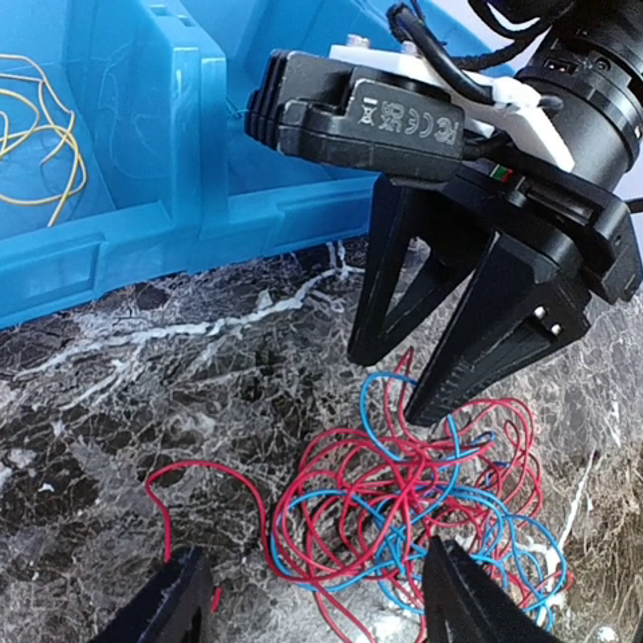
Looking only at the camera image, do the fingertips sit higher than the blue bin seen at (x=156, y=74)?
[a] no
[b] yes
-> a
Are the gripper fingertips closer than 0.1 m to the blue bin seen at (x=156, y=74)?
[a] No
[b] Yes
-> a
